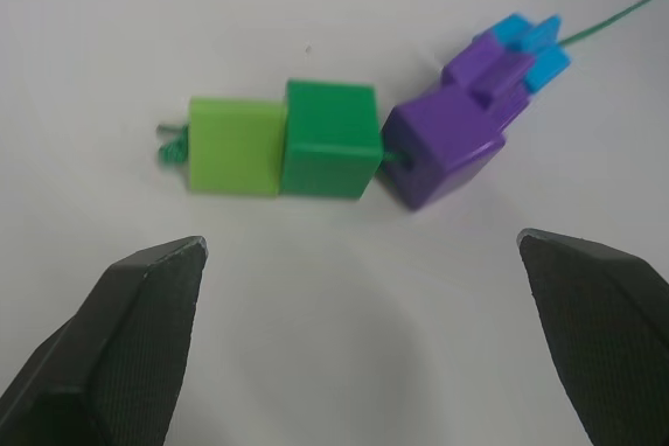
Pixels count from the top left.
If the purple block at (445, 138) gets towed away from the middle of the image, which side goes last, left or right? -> Left
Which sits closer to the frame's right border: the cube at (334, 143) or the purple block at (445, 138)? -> The purple block
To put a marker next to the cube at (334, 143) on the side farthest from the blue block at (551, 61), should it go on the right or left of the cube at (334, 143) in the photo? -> Left
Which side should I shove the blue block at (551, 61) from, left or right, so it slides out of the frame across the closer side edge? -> Left
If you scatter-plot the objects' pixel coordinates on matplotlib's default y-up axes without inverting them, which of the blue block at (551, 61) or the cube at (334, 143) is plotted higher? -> The cube
